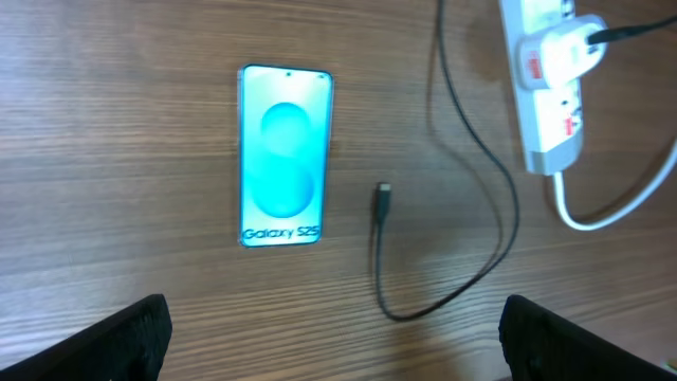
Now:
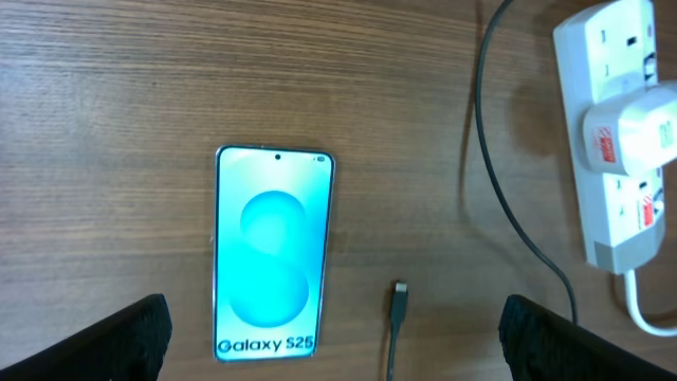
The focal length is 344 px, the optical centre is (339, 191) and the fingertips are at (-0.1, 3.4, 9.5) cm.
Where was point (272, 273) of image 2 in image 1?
[285, 173]
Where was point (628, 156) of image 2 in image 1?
[549, 71]
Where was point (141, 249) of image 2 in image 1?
[180, 152]
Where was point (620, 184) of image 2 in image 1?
[547, 101]
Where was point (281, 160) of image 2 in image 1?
[291, 77]
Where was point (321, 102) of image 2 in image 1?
[319, 31]
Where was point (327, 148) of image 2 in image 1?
[325, 69]
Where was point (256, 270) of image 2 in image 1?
[273, 169]
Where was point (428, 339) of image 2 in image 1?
[407, 233]
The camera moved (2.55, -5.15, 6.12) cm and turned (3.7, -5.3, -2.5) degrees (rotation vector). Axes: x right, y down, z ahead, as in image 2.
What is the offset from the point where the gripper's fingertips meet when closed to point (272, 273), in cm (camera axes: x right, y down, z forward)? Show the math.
In image 1: (285, 173)
Lens distortion: small
Without the rotation = (285, 173) rotated by (-3.7, 5.3, 2.5) degrees = (318, 194)
Parallax in y = 194 - 273 = -79 px
Pixels from centre = 194 - 191 = 3 px
Depth = (focal length * move down - pixels from centre * move ahead) / parallax = (344 * (-5.15) - 3 * 6.12) / (-79) = (-1771.6 - 18.36) / (-79) = -1789.96 / (-79) = 22.7 cm
Right of the camera = (x - centre x) * depth / focal length = (272 - 339) * 22.7 / 344 = -4.4 cm
Down from the camera = (y - centre y) * depth / focal length = (273 - 191) * 22.7 / 344 = 5.4 cm
Offset = (right, down, depth) - fingertips = (-4.4, 5.4, 22.7) - (-0.1, 3.4, 9.5) = (-4.3, 2.0, 13.2) cm
Would the fingertips close on that exact spot? no
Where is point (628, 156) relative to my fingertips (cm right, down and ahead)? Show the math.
In image 1: (549, 71)
Lens distortion: small
Without the rotation = (549, 71) rotated by (-3.7, 5.3, 2.5) degrees = (595, 99)
Parallax in y = 99 - 156 = -57 px
Pixels from centre = 99 - 191 = -92 px
Depth = (focal length * move down - pixels from centre * move ahead) / parallax = (344 * (-5.15) - (-92) * 6.12) / (-57) = (-1771.6 - (-563.04)) / (-57) = -1208.56 / (-57) = 21.2 cm
Right of the camera ≈ 18.1 cm
Down from the camera ≈ -2.2 cm
Offset = (right, down, depth) - fingertips = (18.1, -2.2, 21.2) - (-0.1, 3.4, 9.5) = (18.2, -5.6, 11.7) cm
Would the fingertips close on that exact spot? no
